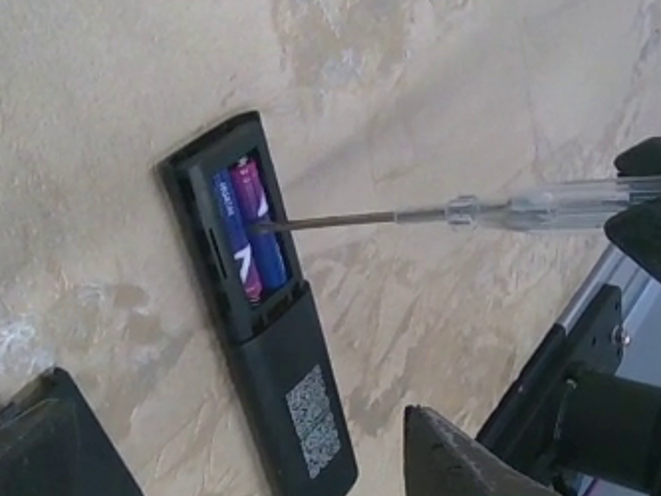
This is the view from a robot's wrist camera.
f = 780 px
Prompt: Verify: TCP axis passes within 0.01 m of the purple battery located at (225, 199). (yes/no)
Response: No.

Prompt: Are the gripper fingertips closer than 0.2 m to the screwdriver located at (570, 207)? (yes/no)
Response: Yes.

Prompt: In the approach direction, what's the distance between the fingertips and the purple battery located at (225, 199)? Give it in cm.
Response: 9.0 cm.

